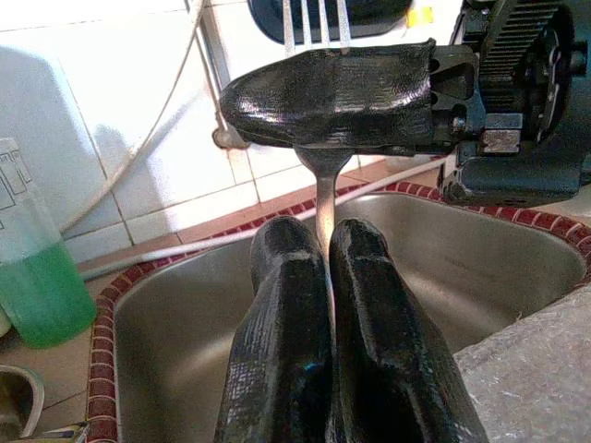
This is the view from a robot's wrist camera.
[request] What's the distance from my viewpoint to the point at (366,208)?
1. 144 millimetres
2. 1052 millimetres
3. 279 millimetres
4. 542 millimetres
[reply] 4. 542 millimetres
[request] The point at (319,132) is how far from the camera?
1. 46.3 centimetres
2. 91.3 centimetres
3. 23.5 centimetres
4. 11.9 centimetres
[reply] 4. 11.9 centimetres
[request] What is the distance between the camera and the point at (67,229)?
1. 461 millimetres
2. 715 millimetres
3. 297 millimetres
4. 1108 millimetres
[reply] 1. 461 millimetres
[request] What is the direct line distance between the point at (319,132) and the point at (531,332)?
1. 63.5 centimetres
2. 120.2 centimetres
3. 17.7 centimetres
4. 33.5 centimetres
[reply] 3. 17.7 centimetres
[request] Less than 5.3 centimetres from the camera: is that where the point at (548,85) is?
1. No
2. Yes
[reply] 1. No
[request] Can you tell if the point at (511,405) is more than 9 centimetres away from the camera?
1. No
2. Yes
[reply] 2. Yes
